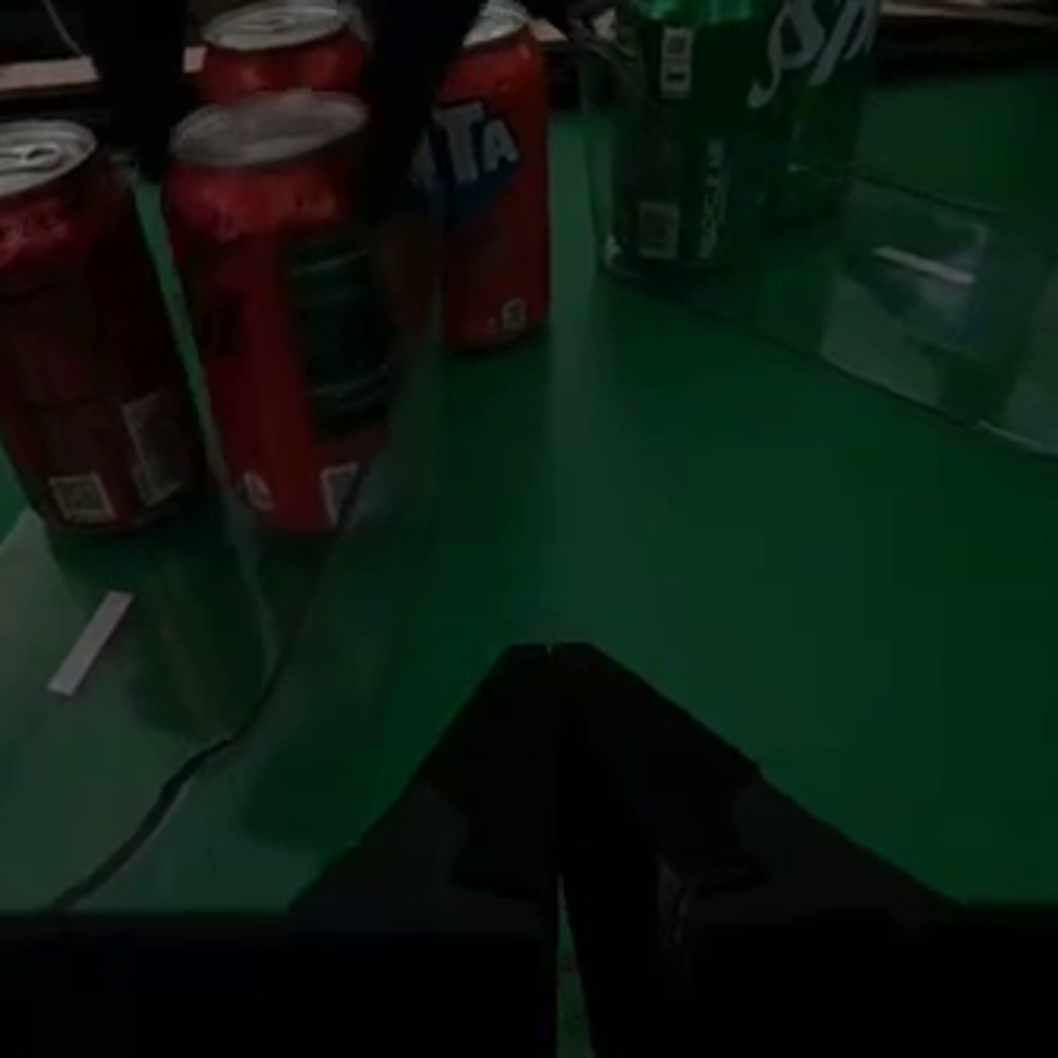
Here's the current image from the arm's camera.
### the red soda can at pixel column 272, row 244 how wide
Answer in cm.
About 5.4 cm.

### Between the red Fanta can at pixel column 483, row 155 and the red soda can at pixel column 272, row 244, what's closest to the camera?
The closer one is the red soda can.

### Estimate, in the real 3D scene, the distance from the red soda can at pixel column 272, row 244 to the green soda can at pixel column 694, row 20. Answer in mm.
Somewhere around 212 mm.

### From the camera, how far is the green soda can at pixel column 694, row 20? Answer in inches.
Roughly 14.7 in.

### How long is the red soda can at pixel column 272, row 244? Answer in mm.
Maybe 125 mm.

